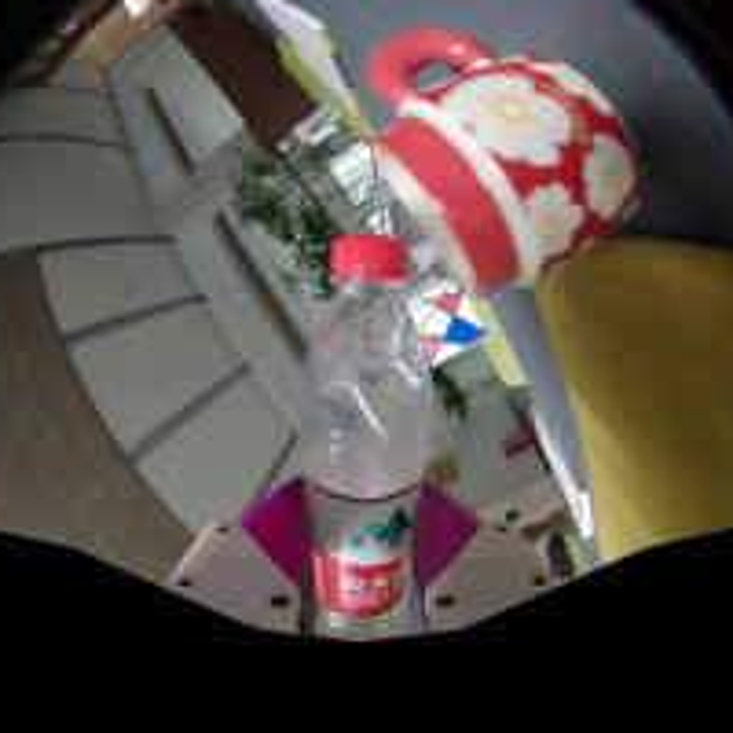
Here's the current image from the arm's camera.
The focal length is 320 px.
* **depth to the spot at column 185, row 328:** 3481 millimetres
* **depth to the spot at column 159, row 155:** 4097 millimetres
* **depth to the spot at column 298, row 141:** 874 millimetres
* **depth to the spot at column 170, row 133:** 4760 millimetres
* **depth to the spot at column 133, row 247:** 3048 millimetres
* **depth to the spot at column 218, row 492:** 2778 millimetres
